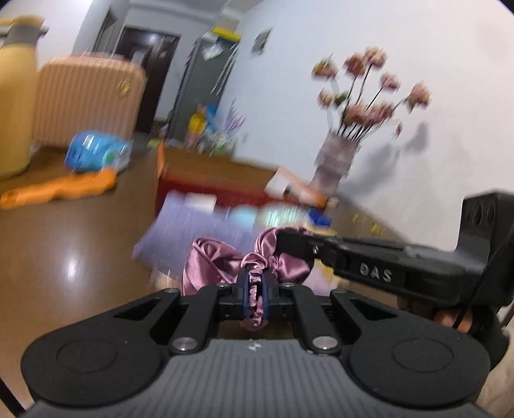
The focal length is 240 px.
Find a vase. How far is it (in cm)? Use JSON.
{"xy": [334, 159], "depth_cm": 80.2}
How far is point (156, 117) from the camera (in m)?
4.173
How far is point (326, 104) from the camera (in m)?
0.779
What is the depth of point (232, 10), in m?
2.742
